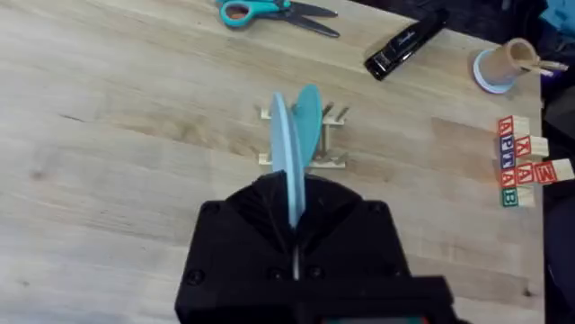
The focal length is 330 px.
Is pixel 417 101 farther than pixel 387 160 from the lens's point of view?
Yes

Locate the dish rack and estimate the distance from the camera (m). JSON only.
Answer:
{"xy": [327, 138], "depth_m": 0.497}

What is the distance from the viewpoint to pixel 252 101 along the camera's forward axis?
0.497 meters

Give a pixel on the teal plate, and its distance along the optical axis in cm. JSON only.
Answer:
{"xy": [308, 117], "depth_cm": 41.6}

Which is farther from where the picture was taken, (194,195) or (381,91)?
(381,91)

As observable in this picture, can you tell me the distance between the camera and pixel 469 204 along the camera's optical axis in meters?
0.522

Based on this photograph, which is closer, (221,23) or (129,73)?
(129,73)

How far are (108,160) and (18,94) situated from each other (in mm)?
149

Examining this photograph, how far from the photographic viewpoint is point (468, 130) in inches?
21.88

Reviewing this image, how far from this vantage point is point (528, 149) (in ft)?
1.641

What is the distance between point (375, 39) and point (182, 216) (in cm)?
42.4

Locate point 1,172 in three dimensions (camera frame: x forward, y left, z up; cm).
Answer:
(41.3, 36.5, -1.9)

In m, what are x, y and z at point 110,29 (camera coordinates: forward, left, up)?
(0.485, 0.267, 0.189)

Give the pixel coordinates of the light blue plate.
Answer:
(287, 157)

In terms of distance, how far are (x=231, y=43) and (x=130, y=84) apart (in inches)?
6.32

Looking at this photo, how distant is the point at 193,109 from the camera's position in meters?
0.478

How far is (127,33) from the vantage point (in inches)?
19.18

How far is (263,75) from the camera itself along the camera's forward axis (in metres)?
0.511

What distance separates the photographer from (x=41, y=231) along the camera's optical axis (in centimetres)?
40.6

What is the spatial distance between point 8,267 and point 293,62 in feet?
1.516
